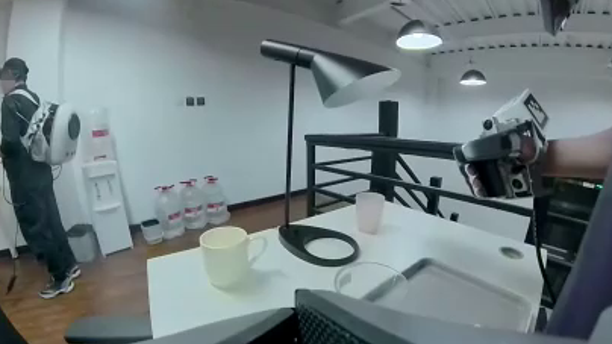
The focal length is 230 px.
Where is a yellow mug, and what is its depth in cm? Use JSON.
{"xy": [227, 256], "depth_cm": 37.8}
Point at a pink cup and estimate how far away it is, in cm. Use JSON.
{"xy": [367, 211], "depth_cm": 57.4}
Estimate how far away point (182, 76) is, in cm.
215.1
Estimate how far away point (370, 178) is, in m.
1.294
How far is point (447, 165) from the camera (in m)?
3.347
